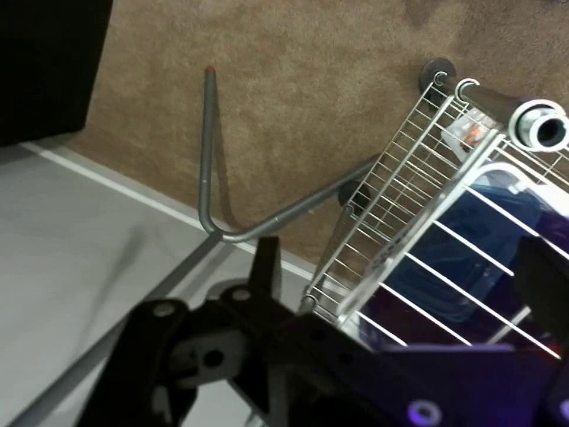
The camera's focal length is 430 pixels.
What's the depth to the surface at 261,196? Approximately 1348 mm.
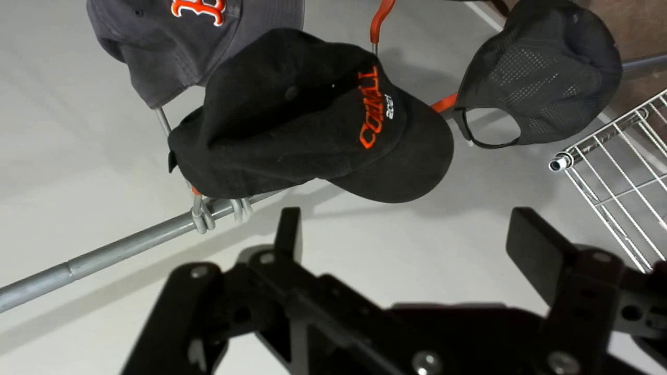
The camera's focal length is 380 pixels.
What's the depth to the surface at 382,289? Approximately 748 mm.
